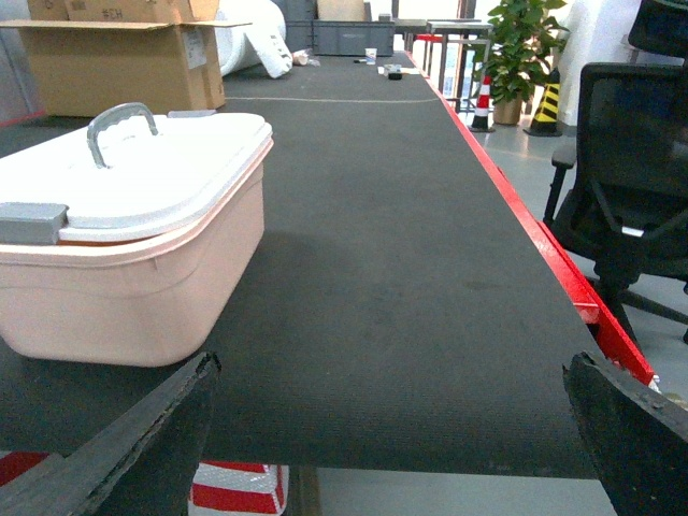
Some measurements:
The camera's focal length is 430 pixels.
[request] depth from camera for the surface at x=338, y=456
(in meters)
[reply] about 0.362 m
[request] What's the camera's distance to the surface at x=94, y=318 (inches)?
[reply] about 13.7 in
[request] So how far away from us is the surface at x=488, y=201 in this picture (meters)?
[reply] about 0.747 m
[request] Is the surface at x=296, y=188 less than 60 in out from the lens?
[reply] yes
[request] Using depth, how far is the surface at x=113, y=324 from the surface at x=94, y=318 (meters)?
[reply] about 0.015 m
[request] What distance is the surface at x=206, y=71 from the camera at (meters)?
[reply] about 1.304 m
